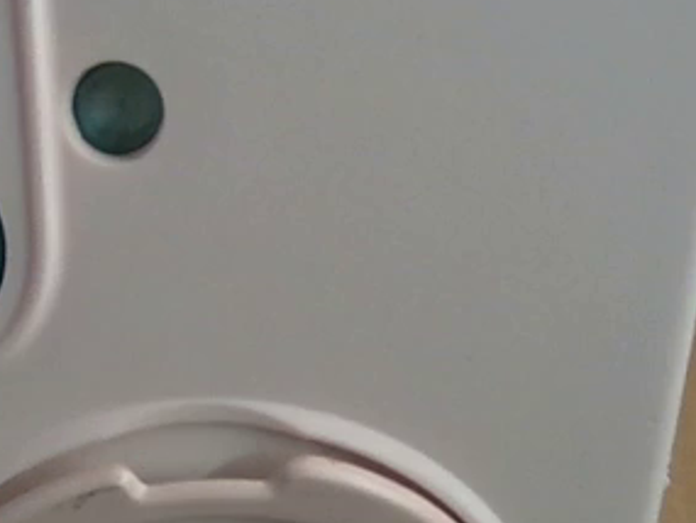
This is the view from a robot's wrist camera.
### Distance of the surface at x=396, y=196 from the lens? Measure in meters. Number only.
0.072

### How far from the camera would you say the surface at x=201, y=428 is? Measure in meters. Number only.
0.073

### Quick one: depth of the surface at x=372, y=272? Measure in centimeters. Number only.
7.3

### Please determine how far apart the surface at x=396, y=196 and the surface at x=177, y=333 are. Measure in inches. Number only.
0.8

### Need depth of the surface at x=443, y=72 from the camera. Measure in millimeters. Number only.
70

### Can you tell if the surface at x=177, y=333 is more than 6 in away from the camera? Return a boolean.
False

